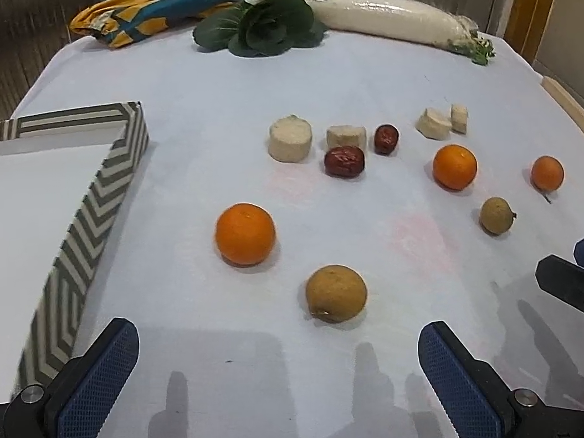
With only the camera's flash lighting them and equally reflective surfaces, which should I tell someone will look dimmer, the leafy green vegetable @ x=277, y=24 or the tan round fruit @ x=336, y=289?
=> The leafy green vegetable.
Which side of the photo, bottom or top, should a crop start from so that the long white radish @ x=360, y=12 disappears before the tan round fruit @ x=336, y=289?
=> Top.
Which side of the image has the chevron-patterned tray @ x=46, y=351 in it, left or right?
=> Left.
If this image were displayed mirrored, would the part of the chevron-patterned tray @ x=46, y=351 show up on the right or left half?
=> Right.
